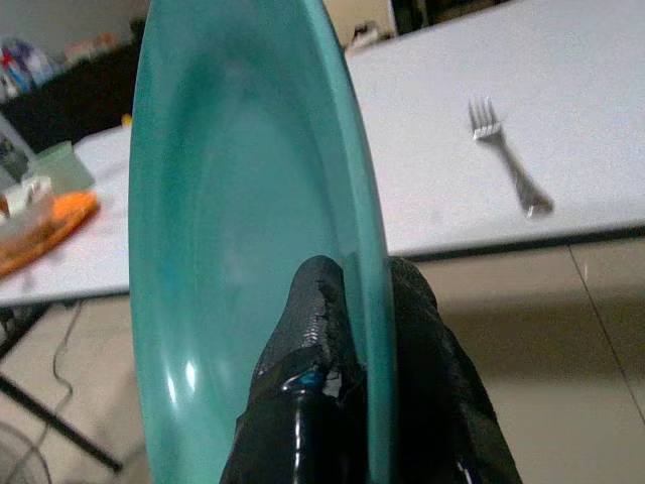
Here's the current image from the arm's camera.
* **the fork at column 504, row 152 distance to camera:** 364 millimetres
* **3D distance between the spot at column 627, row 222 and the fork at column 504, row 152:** 126 millimetres
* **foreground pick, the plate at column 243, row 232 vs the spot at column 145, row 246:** the plate at column 243, row 232
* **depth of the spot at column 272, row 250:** 132 millimetres
